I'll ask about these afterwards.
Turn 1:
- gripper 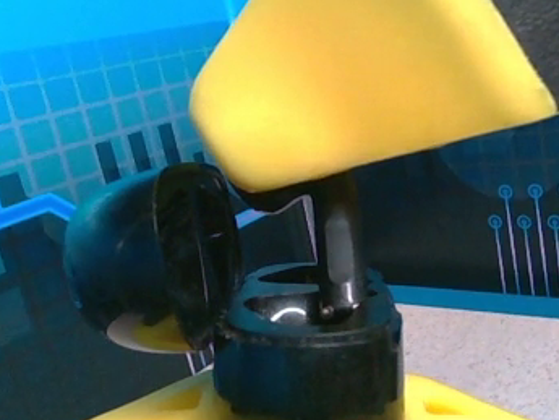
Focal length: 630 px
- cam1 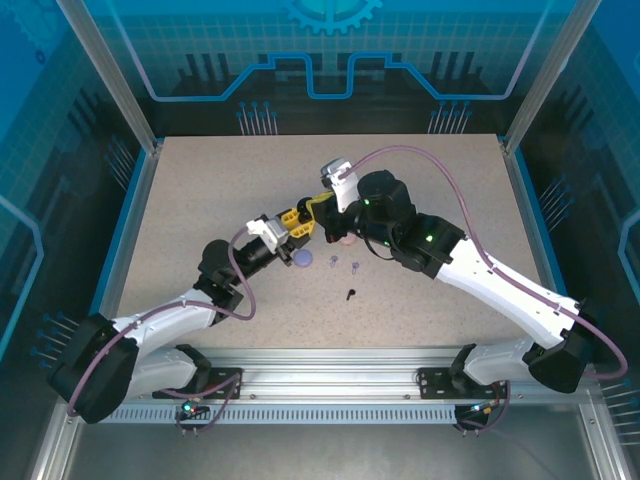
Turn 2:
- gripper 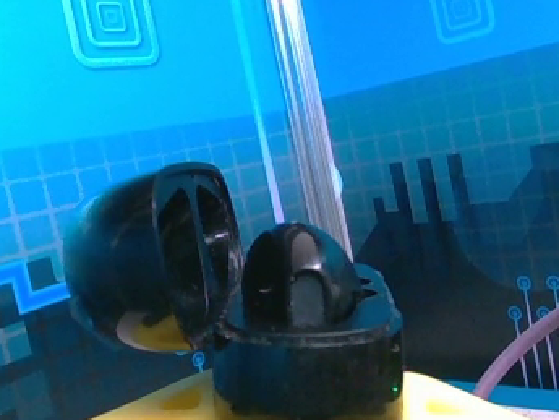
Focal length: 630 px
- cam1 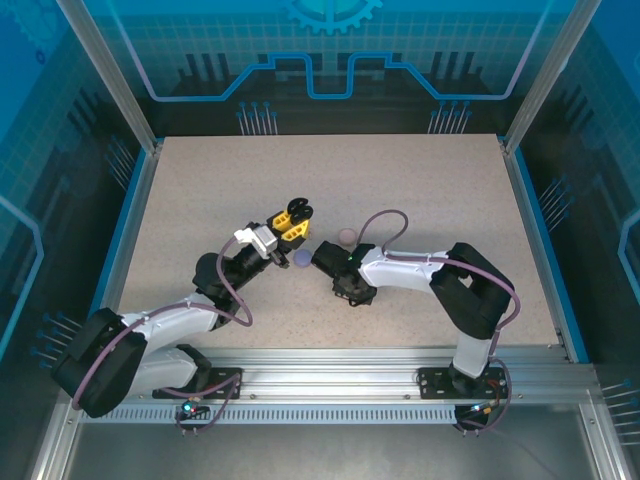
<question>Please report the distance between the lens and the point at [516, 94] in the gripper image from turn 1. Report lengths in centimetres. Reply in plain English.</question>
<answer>That's 6.3 cm.</answer>
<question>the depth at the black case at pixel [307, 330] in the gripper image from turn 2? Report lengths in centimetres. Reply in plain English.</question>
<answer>The depth is 6.5 cm.</answer>
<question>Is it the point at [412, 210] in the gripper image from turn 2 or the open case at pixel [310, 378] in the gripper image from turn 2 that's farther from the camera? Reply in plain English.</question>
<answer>The point at [412, 210] in the gripper image from turn 2, by depth.</answer>
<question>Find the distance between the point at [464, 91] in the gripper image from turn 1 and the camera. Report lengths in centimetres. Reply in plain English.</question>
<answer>Its depth is about 6.4 cm.</answer>
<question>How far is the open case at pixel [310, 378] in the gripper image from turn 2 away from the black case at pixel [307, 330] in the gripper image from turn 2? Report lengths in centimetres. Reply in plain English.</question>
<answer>That's roughly 0.5 cm.</answer>
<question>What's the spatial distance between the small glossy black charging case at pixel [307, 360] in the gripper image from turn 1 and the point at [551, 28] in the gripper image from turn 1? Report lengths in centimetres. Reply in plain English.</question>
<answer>The distance is about 4.1 cm.</answer>
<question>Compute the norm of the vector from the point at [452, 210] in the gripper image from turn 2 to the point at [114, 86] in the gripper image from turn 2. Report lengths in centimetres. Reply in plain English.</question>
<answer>Close to 44.2 cm.</answer>
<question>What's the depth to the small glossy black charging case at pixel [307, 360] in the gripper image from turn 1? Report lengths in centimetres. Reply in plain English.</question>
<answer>That's 6.0 cm.</answer>
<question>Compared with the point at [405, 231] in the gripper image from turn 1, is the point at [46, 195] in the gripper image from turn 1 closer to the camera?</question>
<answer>Yes.</answer>
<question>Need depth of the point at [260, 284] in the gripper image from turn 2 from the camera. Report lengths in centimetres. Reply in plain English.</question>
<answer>Maybe 7.1 cm.</answer>
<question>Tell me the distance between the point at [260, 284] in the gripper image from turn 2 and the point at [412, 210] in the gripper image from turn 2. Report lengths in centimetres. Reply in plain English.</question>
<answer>Looks like 79.7 cm.</answer>
